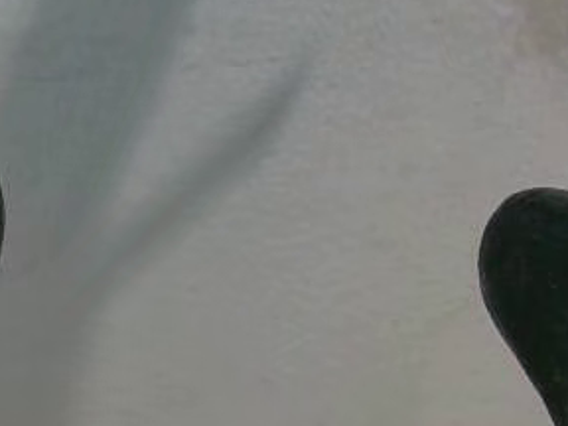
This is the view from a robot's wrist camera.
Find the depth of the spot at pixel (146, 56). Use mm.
~254 millimetres

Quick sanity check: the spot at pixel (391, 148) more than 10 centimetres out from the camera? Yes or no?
Yes

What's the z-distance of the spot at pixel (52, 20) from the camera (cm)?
~23.0 centimetres

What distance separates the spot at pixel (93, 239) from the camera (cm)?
~28.7 centimetres

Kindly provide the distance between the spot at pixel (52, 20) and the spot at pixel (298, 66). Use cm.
~9.2 centimetres

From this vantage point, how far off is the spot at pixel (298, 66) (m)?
~0.286 metres

